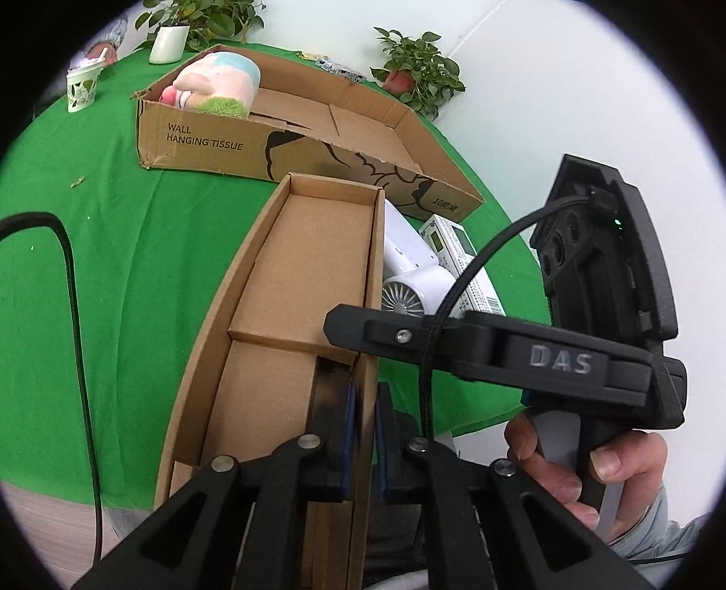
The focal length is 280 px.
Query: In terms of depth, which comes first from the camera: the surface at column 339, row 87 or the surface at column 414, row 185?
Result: surface at column 414, row 185
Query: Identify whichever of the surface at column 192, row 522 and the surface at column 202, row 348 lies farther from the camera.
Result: surface at column 202, row 348
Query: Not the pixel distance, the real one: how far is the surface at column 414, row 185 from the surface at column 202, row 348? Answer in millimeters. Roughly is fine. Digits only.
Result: 310
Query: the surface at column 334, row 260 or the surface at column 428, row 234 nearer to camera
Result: surface at column 334, row 260
